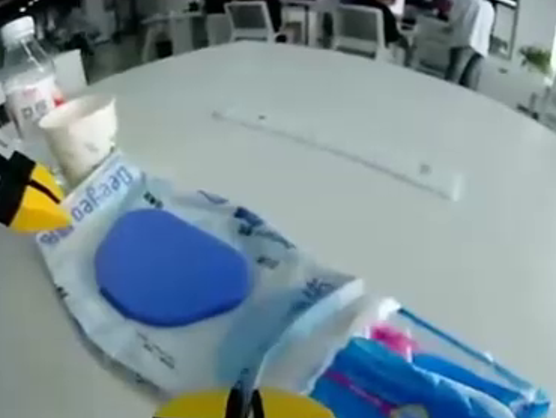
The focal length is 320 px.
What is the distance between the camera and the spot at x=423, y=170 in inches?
It's about 12.0 inches away.

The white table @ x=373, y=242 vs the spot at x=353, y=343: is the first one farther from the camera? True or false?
true

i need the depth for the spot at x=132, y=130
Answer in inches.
14.4 inches, roughly.

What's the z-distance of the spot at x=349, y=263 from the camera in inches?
It's about 7.9 inches away.

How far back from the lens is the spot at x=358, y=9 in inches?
Around 80.3 inches.

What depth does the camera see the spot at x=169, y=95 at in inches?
Roughly 18.9 inches from the viewpoint.

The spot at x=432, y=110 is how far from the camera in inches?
Looks like 18.8 inches.

